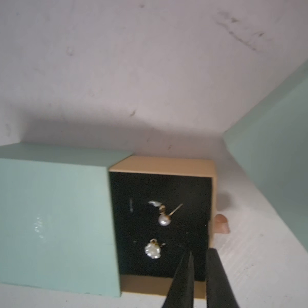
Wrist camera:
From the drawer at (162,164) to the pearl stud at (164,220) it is 1.4in.
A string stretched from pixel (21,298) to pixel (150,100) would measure 8.9in.
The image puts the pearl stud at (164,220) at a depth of 4.4in.
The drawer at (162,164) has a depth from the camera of 4.1in.
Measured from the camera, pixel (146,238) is 4.8in away.
